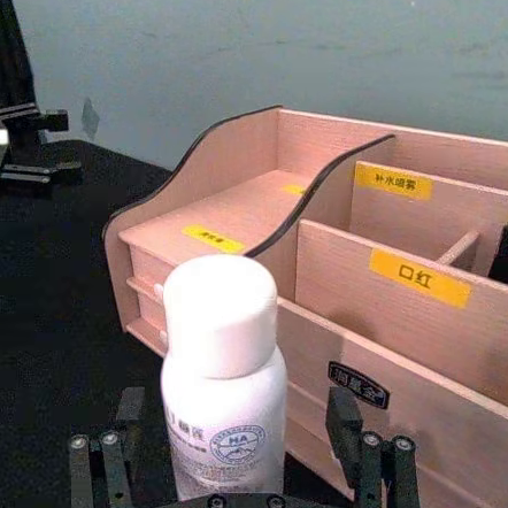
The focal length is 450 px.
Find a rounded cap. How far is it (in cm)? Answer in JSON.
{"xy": [220, 298], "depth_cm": 13.3}
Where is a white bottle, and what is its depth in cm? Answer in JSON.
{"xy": [224, 374], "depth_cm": 13.8}
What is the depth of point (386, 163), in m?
0.322
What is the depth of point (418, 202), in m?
0.270
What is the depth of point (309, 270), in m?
0.275
